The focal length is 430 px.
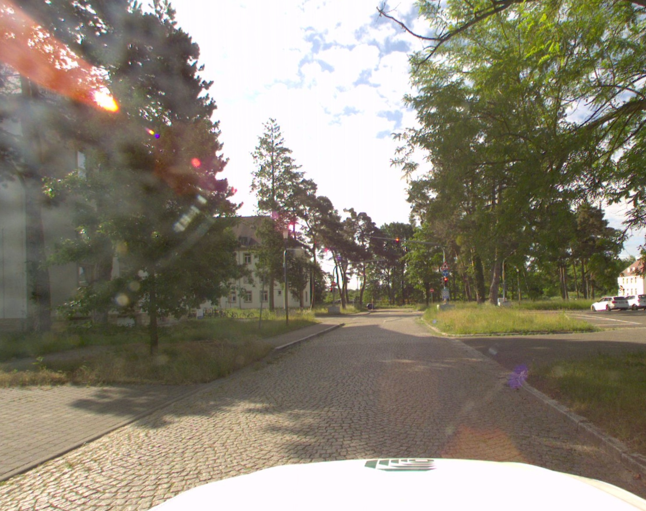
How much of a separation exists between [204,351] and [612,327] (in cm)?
1824

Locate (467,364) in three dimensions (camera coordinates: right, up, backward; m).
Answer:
(3.56, -2.60, -9.76)

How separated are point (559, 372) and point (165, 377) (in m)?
8.14

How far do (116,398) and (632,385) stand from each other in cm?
843

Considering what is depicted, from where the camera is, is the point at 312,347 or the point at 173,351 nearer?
the point at 173,351

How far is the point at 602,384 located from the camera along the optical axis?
5286mm

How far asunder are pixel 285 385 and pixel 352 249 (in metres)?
51.2

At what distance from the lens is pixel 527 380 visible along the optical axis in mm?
7029

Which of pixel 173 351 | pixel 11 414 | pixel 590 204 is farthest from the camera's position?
pixel 173 351

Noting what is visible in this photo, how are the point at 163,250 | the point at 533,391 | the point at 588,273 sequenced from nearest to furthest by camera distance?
1. the point at 533,391
2. the point at 588,273
3. the point at 163,250

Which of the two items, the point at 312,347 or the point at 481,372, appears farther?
the point at 312,347

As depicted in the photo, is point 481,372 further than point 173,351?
No

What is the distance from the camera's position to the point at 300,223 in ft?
185

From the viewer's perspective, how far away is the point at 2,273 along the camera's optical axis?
2471 cm

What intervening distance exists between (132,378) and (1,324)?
18.7 meters

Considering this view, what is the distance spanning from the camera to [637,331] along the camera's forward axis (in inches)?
599

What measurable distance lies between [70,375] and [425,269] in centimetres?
5852

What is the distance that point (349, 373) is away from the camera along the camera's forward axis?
8937 millimetres

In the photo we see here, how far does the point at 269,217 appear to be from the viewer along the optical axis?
58.3 metres

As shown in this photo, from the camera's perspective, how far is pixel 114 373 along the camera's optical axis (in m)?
10.2

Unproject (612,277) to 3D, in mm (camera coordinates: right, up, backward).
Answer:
(6139, -424, -8098)

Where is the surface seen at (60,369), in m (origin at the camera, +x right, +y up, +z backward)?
(-5.87, -2.63, -10.71)

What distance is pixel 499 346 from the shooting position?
12.6 meters
